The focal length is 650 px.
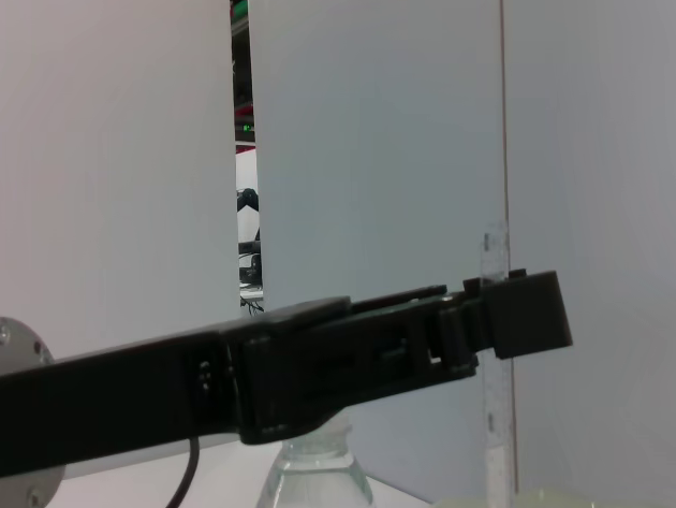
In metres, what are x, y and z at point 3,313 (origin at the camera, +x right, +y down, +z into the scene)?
(-0.336, 0.059, 0.665)

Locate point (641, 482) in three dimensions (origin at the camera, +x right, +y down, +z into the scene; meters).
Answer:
(0.202, 0.153, 0.436)

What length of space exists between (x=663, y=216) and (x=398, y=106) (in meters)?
0.269

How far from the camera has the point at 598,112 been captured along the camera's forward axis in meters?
0.446

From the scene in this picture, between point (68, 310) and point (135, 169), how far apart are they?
6.75 inches

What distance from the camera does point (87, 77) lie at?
70.6 cm

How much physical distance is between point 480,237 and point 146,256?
39.9cm

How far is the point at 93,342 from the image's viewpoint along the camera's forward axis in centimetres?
71.7

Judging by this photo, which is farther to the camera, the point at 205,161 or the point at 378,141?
the point at 205,161

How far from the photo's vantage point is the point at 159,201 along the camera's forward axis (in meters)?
0.757

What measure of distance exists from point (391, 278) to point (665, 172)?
0.911ft

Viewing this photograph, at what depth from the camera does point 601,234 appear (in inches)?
17.68

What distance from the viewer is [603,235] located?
44.8 cm

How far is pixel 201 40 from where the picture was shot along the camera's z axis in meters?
0.781

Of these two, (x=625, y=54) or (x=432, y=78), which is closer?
(x=625, y=54)

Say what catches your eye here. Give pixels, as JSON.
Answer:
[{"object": "ruler", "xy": [495, 254]}]

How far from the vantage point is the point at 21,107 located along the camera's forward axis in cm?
67.0

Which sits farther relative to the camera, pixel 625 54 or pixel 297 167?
pixel 297 167
